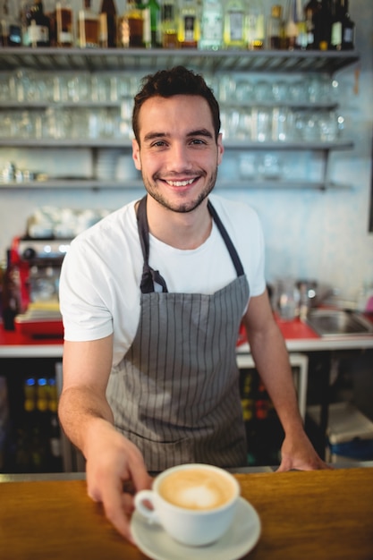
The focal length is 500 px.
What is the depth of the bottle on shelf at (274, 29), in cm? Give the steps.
Edge pixels: (274, 4), (274, 49)
Actual size ≈ 23.3 cm
Size in the image = 49 - 4 = 45 px
Depth = focal length · actual size / size in the image = 500 · 23.3 / 45 = 258.9 cm
